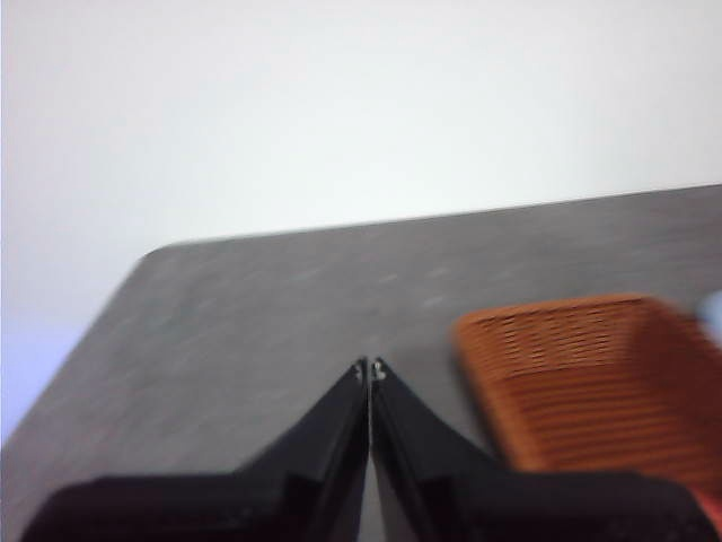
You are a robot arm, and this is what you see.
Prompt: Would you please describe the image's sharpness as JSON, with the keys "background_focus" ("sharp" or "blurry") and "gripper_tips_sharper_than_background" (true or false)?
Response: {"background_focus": "blurry", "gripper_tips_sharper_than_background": true}

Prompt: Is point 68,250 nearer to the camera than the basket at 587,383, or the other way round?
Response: The basket at 587,383.

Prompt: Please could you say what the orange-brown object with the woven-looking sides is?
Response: It looks like a basket.

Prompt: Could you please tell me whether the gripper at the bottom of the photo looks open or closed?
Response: The gripper looks closed, with its dark fingertips meeting or nearly touching.

